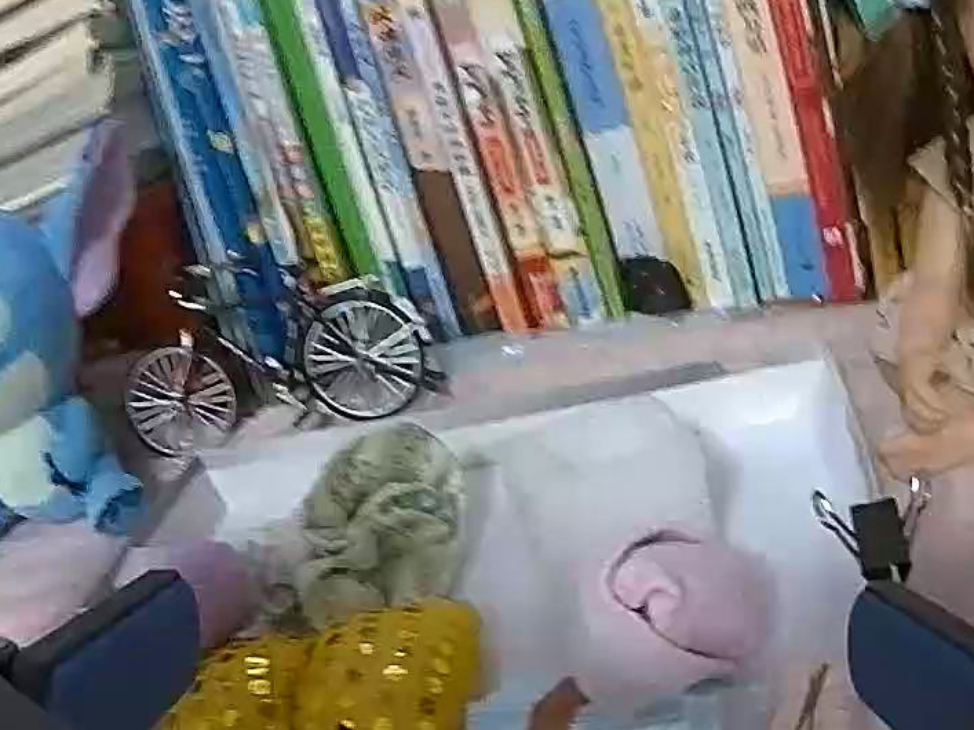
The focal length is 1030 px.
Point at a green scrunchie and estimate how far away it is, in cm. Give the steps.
Location: (389, 526)
Edge pixels: (260, 547), (466, 497)
Apparent size = √((466 - 260)² + (547 - 497)²) = 212 px
Physical size ≈ 8.0 cm
Depth = focal length × physical size / apparent size = 1030 × 8.0 / 212 = 38.9 cm
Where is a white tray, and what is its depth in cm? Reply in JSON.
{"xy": [809, 423], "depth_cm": 41.0}
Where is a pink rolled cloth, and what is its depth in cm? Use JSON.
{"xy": [678, 602], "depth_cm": 27.3}
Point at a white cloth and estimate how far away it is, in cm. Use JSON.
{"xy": [616, 464], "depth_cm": 34.5}
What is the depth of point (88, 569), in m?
0.467
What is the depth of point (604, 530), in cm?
33.0
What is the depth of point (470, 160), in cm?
54.8
